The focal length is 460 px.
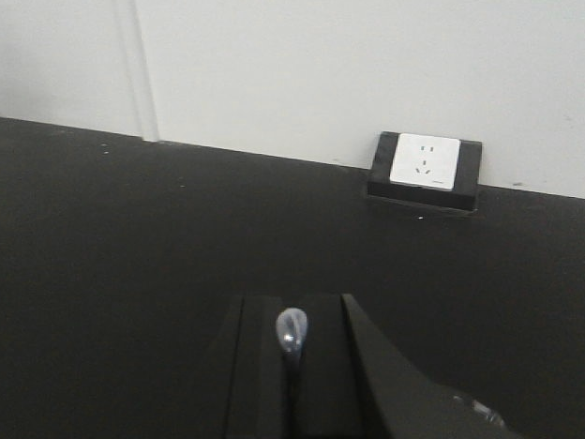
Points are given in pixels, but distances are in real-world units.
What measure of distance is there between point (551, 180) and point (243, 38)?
487 millimetres

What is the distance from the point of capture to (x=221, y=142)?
0.804 metres

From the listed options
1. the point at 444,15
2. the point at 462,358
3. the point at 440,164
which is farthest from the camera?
the point at 440,164

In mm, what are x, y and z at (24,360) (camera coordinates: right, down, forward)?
(-233, 123, 408)

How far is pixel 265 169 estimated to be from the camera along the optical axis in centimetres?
73.9

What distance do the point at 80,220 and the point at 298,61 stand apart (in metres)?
0.380

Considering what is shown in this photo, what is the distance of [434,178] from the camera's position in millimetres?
626

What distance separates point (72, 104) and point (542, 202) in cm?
82.0

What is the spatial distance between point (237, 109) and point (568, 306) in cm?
54.0

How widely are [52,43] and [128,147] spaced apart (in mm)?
230

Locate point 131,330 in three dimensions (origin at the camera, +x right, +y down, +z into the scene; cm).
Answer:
(-15.1, 10.4, 43.7)

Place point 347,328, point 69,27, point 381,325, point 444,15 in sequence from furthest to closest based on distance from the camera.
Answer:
1. point 69,27
2. point 444,15
3. point 381,325
4. point 347,328

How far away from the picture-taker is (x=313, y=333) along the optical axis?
0.102m

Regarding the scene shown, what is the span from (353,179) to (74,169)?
45.0cm

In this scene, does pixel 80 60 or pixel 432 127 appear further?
pixel 80 60

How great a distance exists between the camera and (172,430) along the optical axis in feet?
0.230

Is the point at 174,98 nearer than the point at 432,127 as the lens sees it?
No

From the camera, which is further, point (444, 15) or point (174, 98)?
point (174, 98)

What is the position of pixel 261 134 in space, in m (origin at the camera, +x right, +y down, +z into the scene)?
(-0.053, -0.142, 0.768)

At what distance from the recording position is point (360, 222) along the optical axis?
1.955 feet

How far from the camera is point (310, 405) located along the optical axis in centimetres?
8.3

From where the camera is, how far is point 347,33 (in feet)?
2.091

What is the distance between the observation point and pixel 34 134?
0.883 m
